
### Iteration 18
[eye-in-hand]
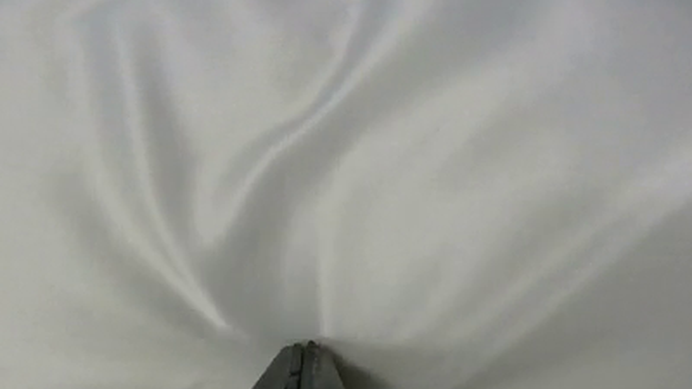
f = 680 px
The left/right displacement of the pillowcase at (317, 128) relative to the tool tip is 0.002 metres to the right.

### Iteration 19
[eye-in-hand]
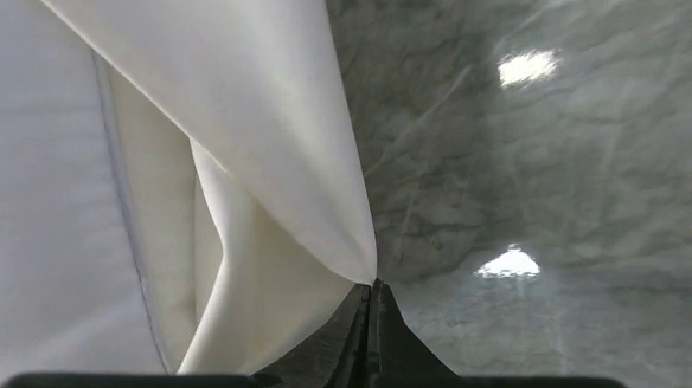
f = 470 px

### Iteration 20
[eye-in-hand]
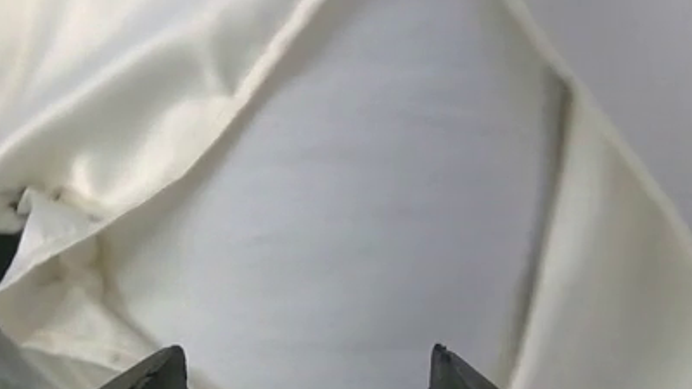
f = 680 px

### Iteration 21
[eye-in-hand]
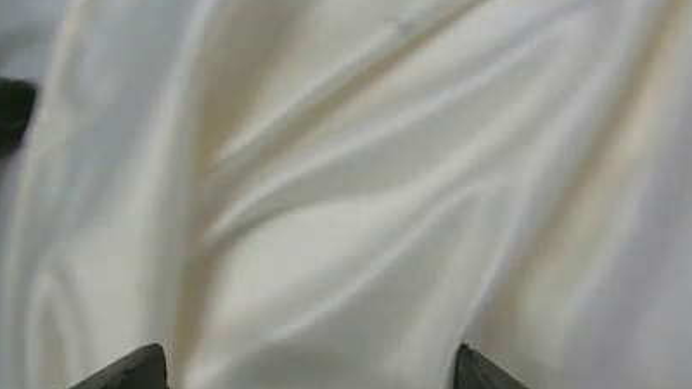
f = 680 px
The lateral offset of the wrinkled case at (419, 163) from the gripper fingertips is 0.027 metres to the right.
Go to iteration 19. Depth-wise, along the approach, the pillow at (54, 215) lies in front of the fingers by 0.057 metres.
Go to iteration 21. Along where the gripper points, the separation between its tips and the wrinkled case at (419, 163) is 0.046 metres.
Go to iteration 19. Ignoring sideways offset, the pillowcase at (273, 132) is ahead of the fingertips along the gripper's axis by 0.054 metres.
